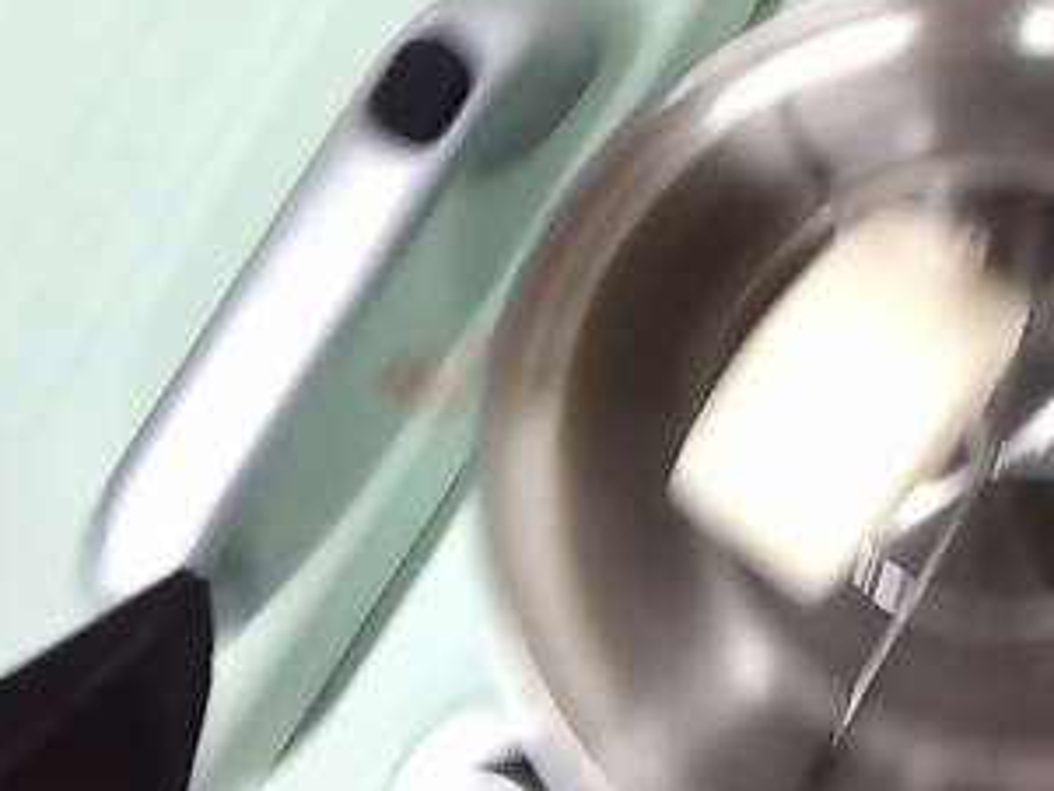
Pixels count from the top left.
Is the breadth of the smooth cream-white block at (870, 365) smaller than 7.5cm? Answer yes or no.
Yes.

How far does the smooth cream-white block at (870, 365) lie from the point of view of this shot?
I'd estimate 0.246m.

